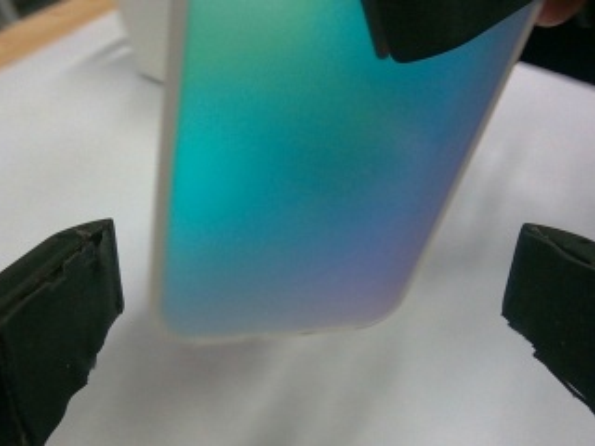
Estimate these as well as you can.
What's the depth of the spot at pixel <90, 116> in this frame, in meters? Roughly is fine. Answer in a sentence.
In camera coordinates, the spot at pixel <90, 116> has a depth of 0.31 m.
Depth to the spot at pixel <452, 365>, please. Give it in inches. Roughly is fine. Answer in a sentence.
Along the camera's viewing axis, the spot at pixel <452, 365> is 8 in out.
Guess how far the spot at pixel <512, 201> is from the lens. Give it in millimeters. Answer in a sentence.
From where the picture was taken, the spot at pixel <512, 201> is about 288 mm away.
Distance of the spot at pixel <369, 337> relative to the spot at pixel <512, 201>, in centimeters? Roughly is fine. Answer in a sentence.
The actual distance between the spot at pixel <512, 201> and the spot at pixel <369, 337> is close to 15 cm.
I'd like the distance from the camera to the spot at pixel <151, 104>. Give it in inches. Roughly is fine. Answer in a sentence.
The estimated depth of the spot at pixel <151, 104> from the camera is 13 in.
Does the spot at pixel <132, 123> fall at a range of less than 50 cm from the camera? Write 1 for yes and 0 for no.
1
